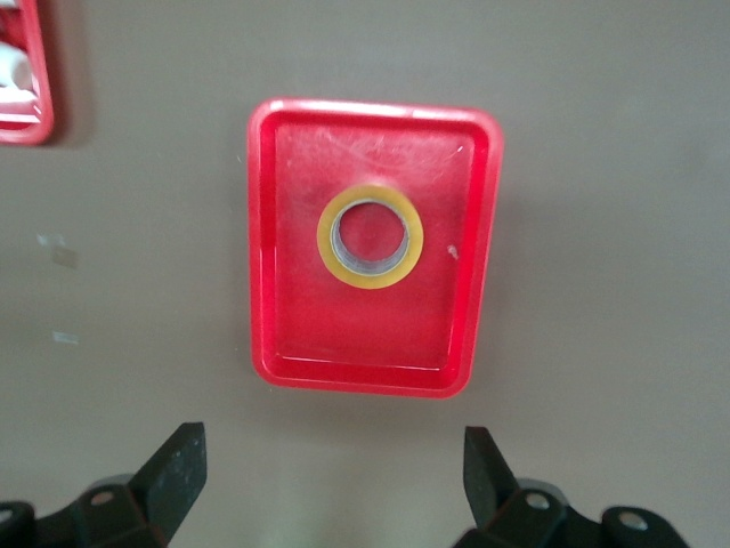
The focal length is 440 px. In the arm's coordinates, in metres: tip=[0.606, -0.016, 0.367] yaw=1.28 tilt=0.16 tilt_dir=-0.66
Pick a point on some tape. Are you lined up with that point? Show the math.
Tape: at (370, 236)
Spot straight below the gripper: (373, 245)
Gap right in the image ≈ -0.003 m
Gap up in the image ≈ 0.010 m
Image right, in the arm's axes = (cos(yaw), sin(yaw)) = (cos(1.28), sin(1.28)) = (0.287, 0.958)
Image up, in the arm's axes = (-sin(yaw), cos(yaw)) = (-0.958, 0.287)
Move = gap right * image right + gap up * image up = -0.003 * (0.287, 0.958) + 0.010 * (-0.958, 0.287) = (-0.010, 0.000) m
Goal = tip + move = (0.606, -0.016) + (-0.010, 0.000) = (0.596, -0.016) m
Distance to move = sqrt((-0.010)^2 + 0.000^2) = 0.010 m
Lined up (within 0.02 m)? 0.010 < 0.02, so yes
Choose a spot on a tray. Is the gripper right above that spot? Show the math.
Tray: at (462, 331)
Spot straight below the gripper: (373, 245)
Gap right in the image ≈ 0.106 m
Gap up in the image ≈ -0.100 m
Image right, in the arm's axes = (cos(yaw), sin(yaw)) = (cos(1.28), sin(1.28)) = (0.287, 0.958)
Image up, in the arm's axes = (-sin(yaw), cos(yaw)) = (-0.958, 0.287)
Move = gap right * image right + gap up * image up = 0.106 * (0.287, 0.958) + (-0.100) * (-0.958, 0.287) = (0.126, 0.073) m
Goal = tip + move = (0.606, -0.016) + (0.126, 0.073) = (0.732, 0.057) m
Distance to move = sqrt(0.126^2 + 0.073^2) = 0.146 m
Lined up (within 0.02 m)? 0.146 >= 0.02, so no
